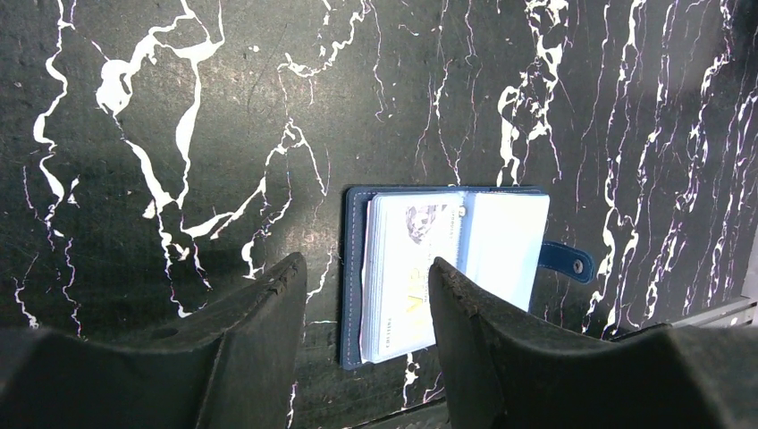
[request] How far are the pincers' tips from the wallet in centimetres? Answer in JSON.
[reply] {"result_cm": 11}
